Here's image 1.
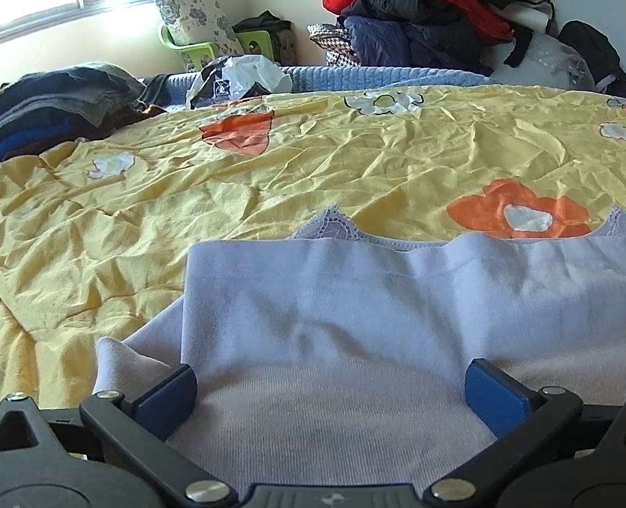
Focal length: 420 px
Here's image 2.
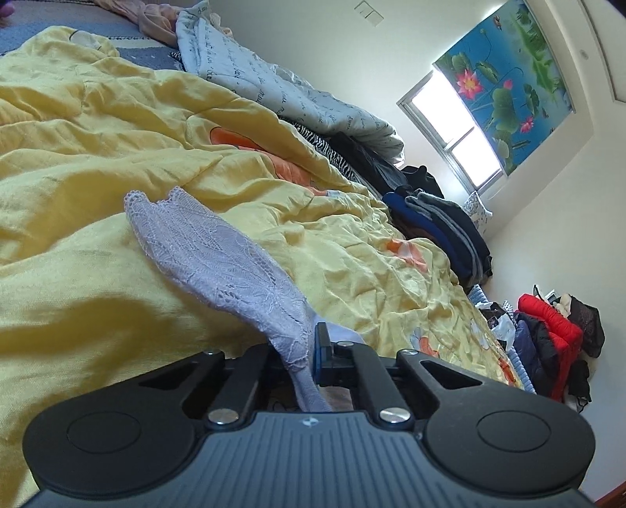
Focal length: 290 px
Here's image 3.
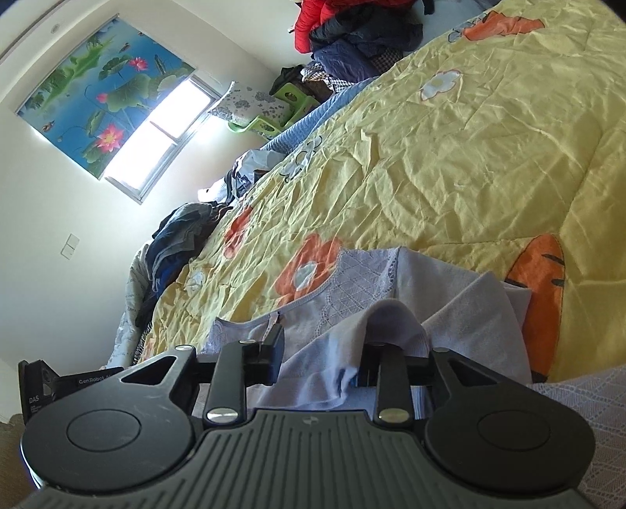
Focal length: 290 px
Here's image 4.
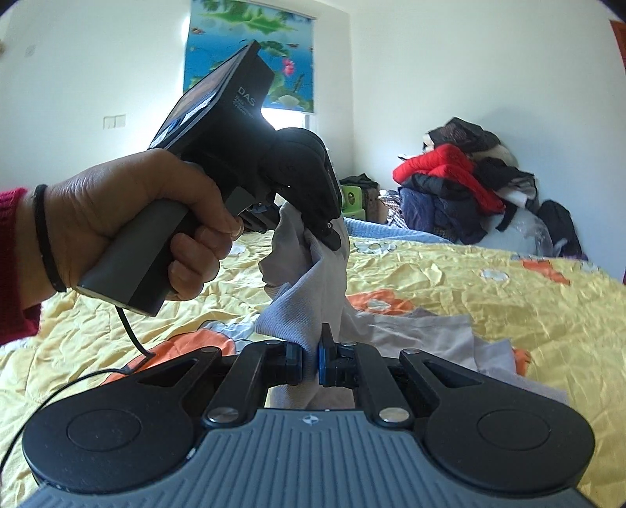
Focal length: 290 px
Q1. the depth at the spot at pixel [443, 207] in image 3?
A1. ~20 centimeters

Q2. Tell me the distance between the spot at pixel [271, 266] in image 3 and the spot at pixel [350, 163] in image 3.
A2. ~17 centimeters

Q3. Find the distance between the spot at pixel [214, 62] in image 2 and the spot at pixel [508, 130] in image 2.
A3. ~242 centimeters

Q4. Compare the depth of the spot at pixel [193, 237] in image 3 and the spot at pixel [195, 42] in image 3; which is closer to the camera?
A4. the spot at pixel [193, 237] in image 3

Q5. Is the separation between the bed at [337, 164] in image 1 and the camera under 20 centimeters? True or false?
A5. false

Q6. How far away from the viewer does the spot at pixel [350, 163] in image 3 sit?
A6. ~36 centimeters

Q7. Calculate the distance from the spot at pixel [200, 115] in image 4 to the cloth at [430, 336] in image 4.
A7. ~32 centimeters

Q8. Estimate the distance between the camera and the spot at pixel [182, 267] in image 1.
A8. ~23 centimeters

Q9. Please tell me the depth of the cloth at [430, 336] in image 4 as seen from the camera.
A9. ~32 centimeters

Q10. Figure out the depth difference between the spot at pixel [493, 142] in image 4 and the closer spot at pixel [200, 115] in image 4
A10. ~138 centimeters

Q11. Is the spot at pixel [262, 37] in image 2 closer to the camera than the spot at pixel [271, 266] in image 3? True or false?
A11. false

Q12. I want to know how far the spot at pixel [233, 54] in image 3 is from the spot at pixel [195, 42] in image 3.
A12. ~40 centimeters

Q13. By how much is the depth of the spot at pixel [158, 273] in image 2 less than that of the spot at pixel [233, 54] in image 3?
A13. 216 centimeters

